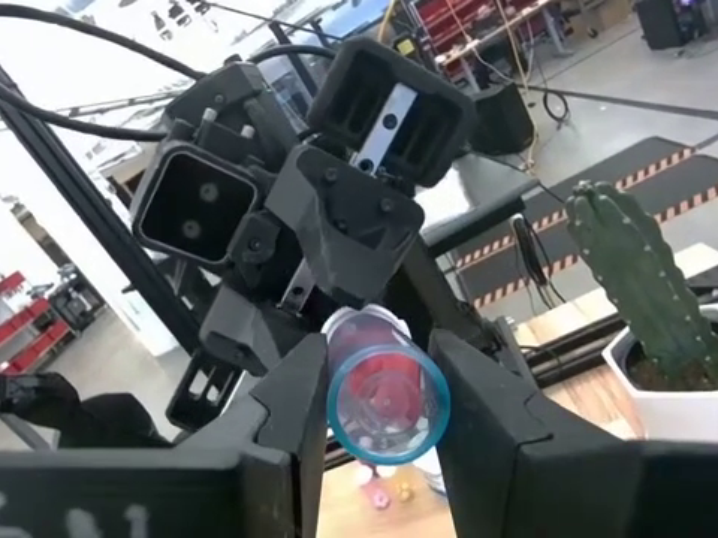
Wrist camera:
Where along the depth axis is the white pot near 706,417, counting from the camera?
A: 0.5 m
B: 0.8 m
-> A: 0.5 m
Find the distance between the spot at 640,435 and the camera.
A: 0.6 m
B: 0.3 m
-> A: 0.6 m
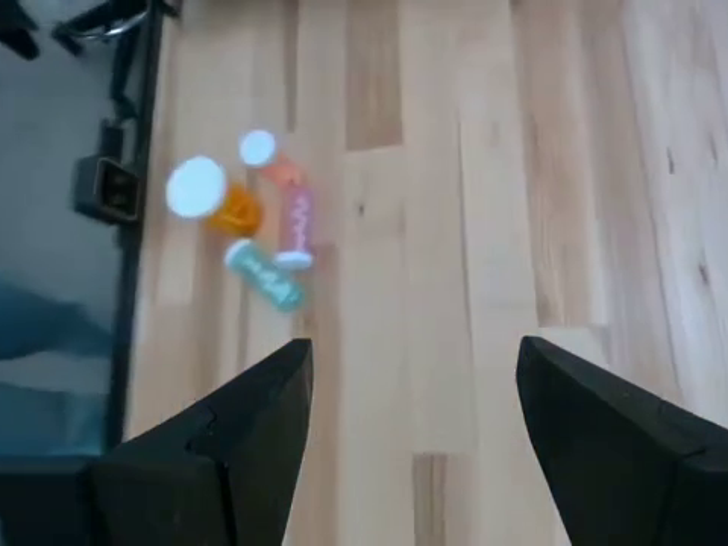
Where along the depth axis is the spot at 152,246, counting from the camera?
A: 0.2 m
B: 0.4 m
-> B: 0.4 m
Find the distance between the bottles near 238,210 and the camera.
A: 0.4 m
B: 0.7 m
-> A: 0.4 m
